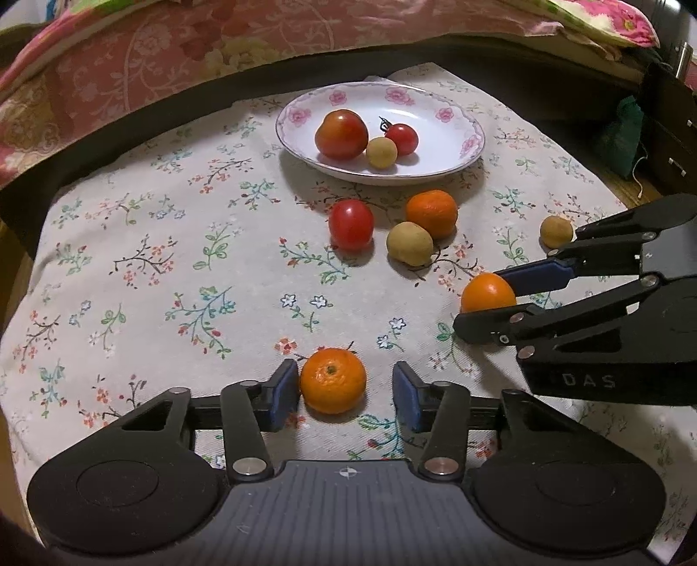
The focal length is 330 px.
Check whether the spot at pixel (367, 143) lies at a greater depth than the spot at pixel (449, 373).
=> yes
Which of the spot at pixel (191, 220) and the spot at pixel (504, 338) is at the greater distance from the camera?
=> the spot at pixel (191, 220)
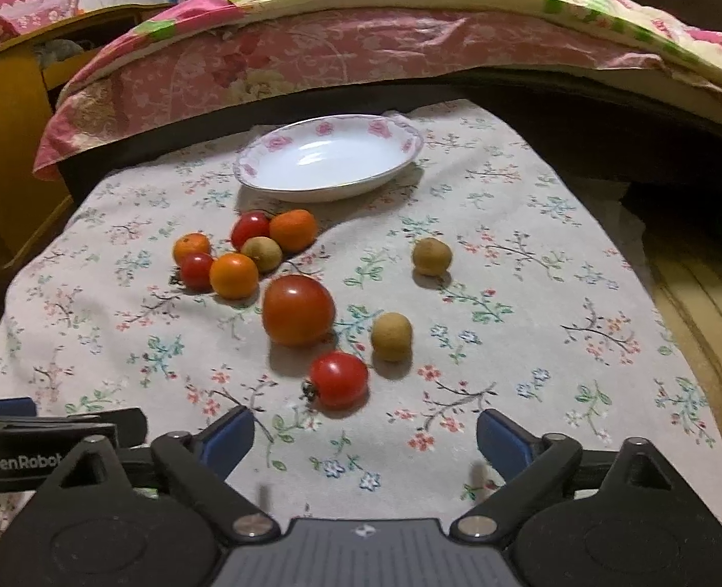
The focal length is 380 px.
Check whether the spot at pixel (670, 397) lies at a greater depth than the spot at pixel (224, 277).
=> no
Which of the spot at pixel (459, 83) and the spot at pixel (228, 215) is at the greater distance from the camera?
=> the spot at pixel (459, 83)
